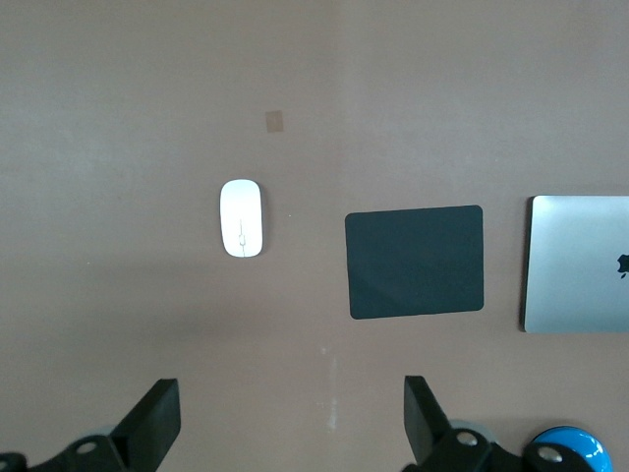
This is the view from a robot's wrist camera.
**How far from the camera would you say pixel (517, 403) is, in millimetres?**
613

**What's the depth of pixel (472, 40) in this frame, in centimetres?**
53.2

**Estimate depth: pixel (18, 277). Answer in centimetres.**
56.6

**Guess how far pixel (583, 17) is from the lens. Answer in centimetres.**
53.1

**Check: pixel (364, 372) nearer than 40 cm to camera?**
No

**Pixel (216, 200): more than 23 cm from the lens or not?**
Yes

